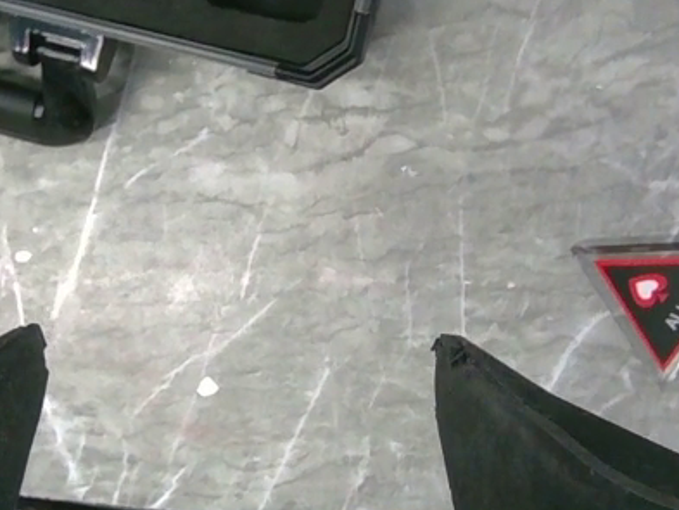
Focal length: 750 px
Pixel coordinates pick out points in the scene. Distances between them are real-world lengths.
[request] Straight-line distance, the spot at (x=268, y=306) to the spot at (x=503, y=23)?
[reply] About 6.0 in.
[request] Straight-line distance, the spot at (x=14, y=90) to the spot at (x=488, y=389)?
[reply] About 10.0 in.
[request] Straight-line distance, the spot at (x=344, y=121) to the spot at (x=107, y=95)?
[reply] About 4.0 in.
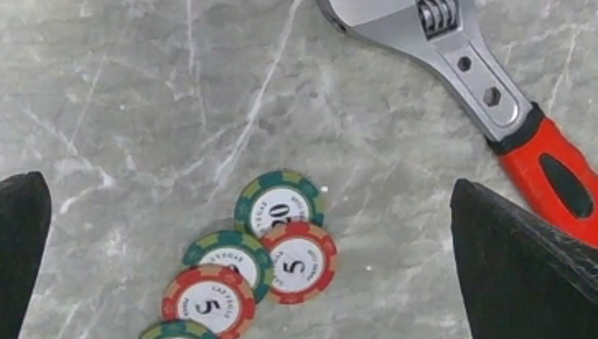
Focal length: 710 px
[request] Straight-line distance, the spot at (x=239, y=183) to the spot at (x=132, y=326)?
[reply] About 3.0 in.
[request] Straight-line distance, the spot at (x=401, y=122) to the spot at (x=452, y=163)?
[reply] About 1.3 in.
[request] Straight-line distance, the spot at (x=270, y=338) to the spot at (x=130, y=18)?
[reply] About 6.1 in.
